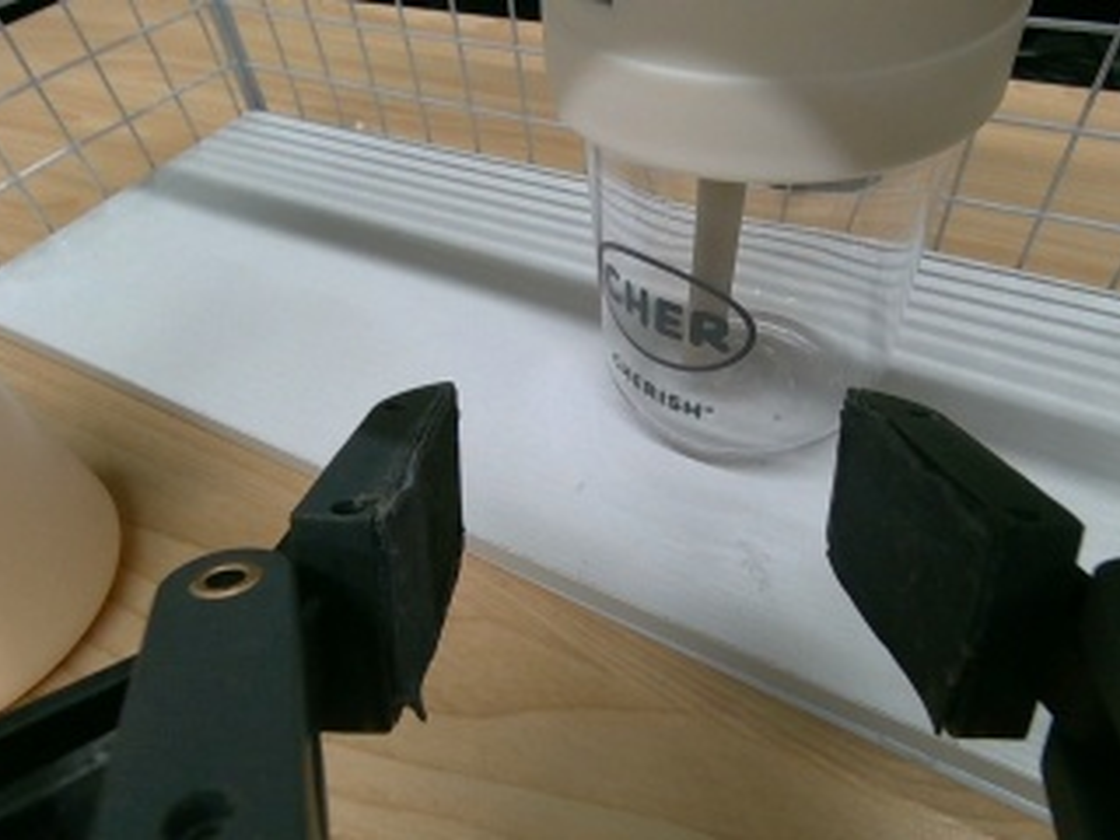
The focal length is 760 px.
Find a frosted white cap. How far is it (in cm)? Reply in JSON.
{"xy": [803, 92], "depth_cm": 11.1}
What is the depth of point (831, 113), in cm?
11.3
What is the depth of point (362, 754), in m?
0.166
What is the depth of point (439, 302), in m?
0.244
